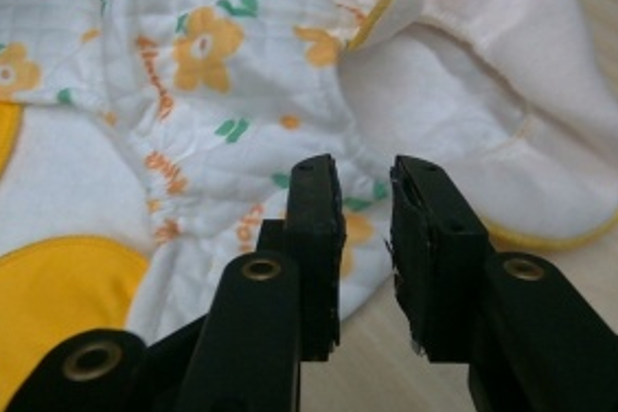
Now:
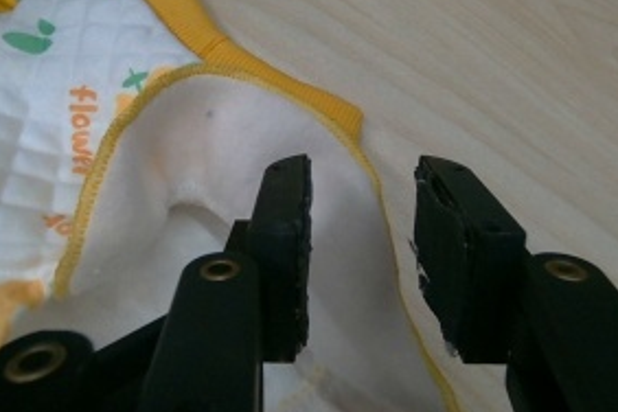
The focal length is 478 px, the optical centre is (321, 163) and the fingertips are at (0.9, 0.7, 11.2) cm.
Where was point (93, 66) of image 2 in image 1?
out of view
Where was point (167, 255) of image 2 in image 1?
[393, 59]
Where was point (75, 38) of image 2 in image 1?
out of view
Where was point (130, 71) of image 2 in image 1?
out of view
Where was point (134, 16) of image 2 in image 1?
out of view
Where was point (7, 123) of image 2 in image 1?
out of view
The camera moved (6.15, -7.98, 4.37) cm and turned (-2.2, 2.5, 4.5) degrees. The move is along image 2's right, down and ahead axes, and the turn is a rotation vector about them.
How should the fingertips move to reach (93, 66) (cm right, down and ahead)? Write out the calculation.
Match in image 1: out of view, so can't triangulate
Depth by eye ≈ 15.0 cm
Right of the camera = (x - centre x) × depth / focal length = (93 - 321) × 15.0 / 478 = -7.2 cm
Down from the camera = (y - centre y) × depth / focal length = (66 - 163) × 15.0 / 478 = -3.0 cm
From the fingertips = (right, down, depth) - fingertips = (-7.2, -3.0, 15.0) - (0.9, 0.7, 11.2) = (-8.1, -3.7, 3.8) cm
Between the fingers? no
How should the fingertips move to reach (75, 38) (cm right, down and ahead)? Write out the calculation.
Match in image 1: out of view, so can't triangulate
Depth by eye ≈ 15.4 cm
Right of the camera = (x - centre x) × depth / focal length = (75 - 321) × 15.4 / 478 = -7.9 cm
Down from the camera = (y - centre y) × depth / focal length = (38 - 163) × 15.4 / 478 = -4.0 cm
From the fingertips = (right, down, depth) - fingertips = (-7.9, -4.0, 15.4) - (0.9, 0.7, 11.2) = (-8.8, -4.7, 4.2) cm
Between the fingers? no
